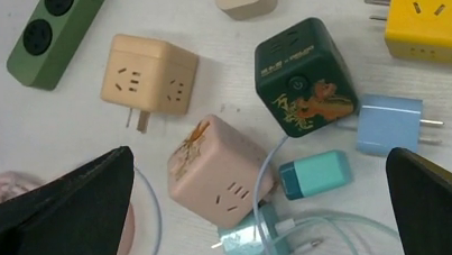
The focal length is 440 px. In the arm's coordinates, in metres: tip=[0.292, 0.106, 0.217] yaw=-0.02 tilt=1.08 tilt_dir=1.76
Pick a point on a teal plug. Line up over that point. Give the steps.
Teal plug: pixel (315, 174)
Spot straight below the gripper: (353, 170)
Error right in the picture ≈ -0.024 m
Error up in the picture ≈ -0.003 m
Picture right, in the arm's axes = (cos(yaw), sin(yaw)) = (cos(-0.02), sin(-0.02)) = (1.000, -0.020)
Picture up, in the arm's axes = (-sin(yaw), cos(yaw)) = (0.020, 1.000)
Move = error right × picture right + error up × picture up = -0.024 × (1.000, -0.020) + (-0.003) × (0.020, 1.000) = (-0.024, -0.003) m
Goal = tip + move = (0.292, 0.106) + (-0.024, -0.003) = (0.268, 0.103) m
Distance to move = √((-0.024)² + (-0.003)²) = 0.024 m
Lined up before moving (within 0.02 m)? 0.024 ≥ 0.02, so no
